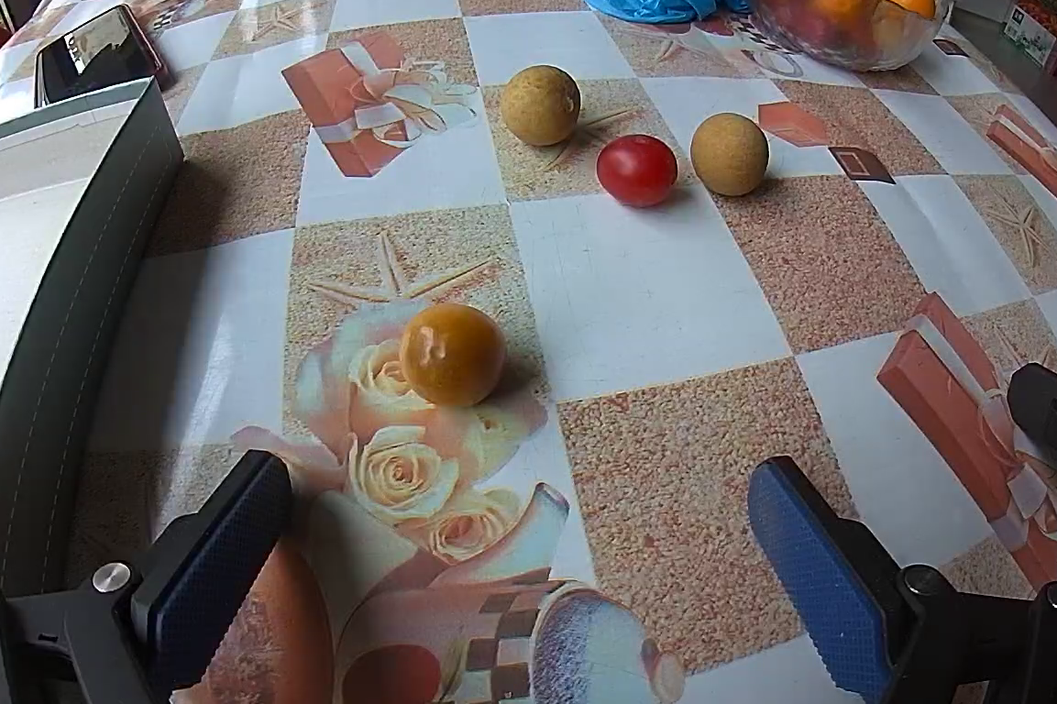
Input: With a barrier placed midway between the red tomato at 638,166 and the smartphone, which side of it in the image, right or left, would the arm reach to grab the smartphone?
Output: left
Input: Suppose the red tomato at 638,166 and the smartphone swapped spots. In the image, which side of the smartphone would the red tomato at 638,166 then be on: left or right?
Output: left
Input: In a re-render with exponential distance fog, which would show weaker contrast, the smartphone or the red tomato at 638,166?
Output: the smartphone
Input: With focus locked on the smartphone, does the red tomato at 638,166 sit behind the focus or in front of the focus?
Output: in front of the focus
